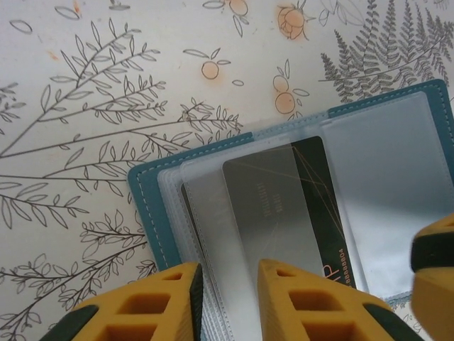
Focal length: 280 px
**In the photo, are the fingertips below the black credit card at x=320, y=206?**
yes

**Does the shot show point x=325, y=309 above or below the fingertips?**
below

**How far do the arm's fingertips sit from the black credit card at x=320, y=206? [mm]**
61 mm

